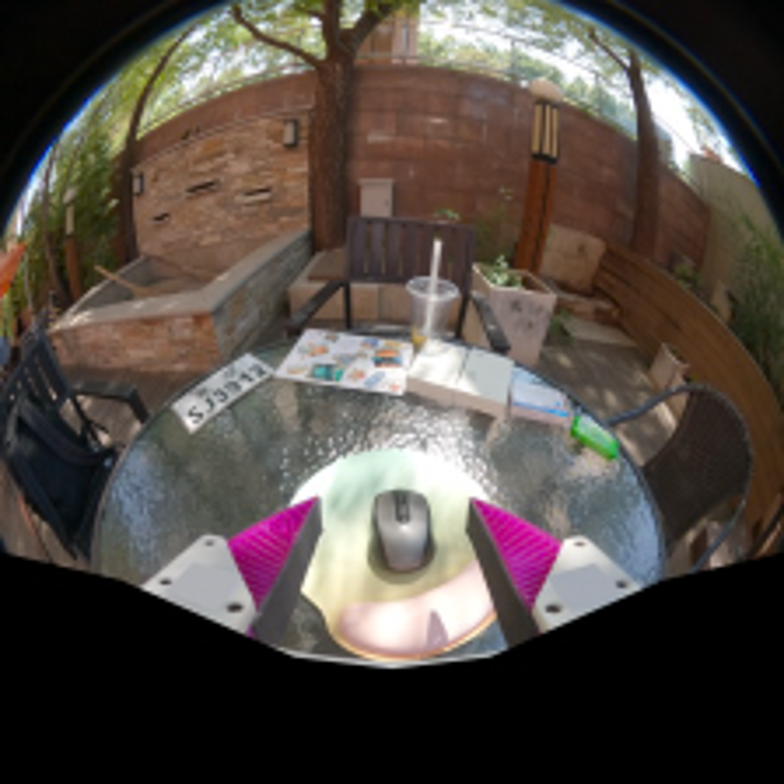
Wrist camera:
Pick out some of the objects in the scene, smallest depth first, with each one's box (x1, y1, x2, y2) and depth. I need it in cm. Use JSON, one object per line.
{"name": "round mouse pad", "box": [290, 452, 494, 658], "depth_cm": 21.3}
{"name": "gray computer mouse", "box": [371, 490, 430, 570], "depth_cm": 26.7}
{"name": "green plastic object", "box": [570, 416, 620, 458], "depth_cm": 38.6}
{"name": "white license plate", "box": [172, 354, 273, 434], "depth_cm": 41.7}
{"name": "blue and white box", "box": [508, 368, 574, 427], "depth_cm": 44.0}
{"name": "open book", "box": [410, 340, 514, 416], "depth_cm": 45.5}
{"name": "clear plastic cup", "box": [406, 276, 458, 350], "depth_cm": 49.2}
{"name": "colorful magazine", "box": [276, 329, 413, 396], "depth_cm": 51.5}
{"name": "black chair", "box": [287, 217, 511, 354], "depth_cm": 107.6}
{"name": "stone planter", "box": [466, 266, 556, 368], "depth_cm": 159.2}

